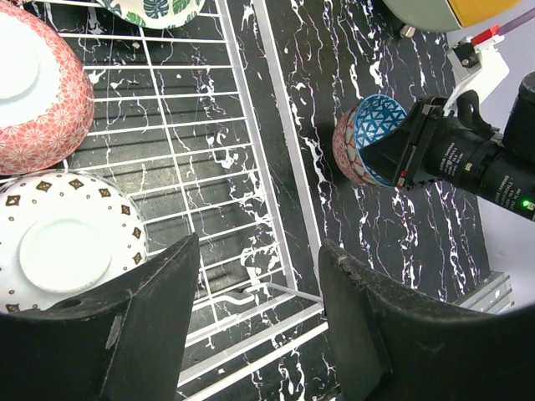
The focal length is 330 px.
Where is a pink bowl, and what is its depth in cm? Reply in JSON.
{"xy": [47, 104], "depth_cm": 20.3}
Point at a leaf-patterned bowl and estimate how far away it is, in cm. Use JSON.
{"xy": [156, 14], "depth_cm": 27.8}
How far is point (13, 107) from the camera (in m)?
0.191
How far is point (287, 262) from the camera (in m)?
0.336
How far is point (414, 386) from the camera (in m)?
0.060
